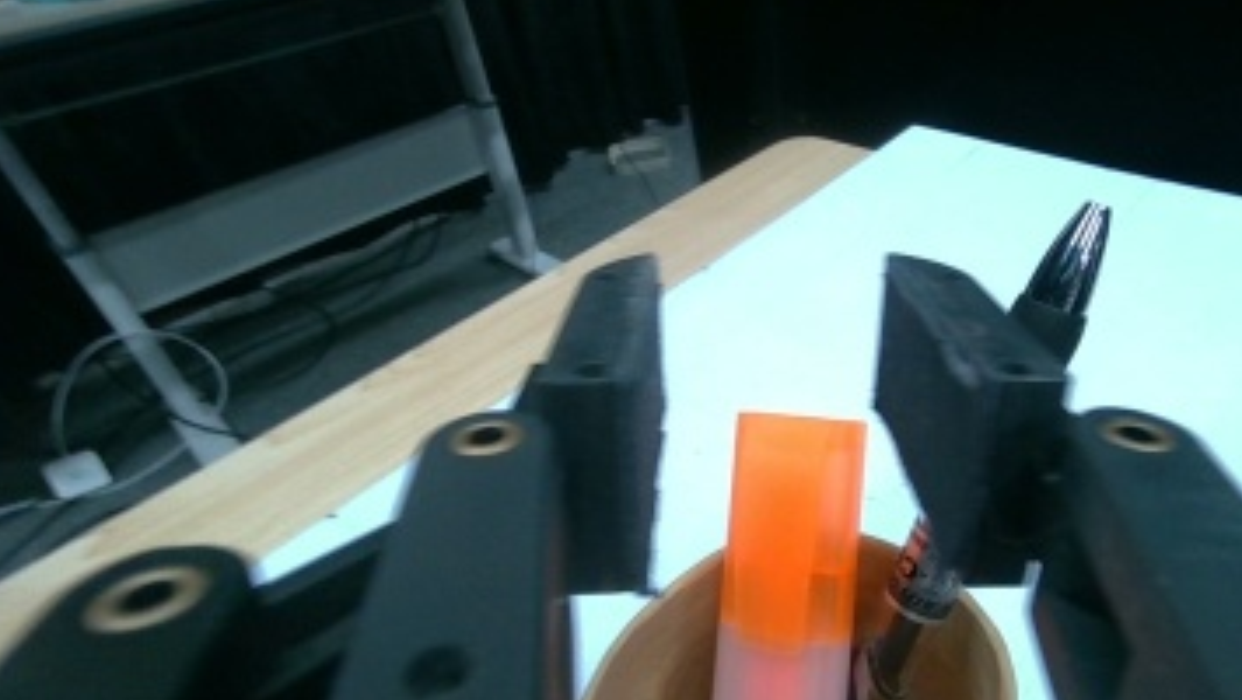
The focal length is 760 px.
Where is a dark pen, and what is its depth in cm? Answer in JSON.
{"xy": [925, 586], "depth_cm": 12.9}
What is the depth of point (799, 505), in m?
0.130
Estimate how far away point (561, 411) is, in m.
0.080
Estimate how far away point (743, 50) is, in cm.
120.2
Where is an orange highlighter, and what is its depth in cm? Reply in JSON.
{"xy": [778, 691], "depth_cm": 13.2}
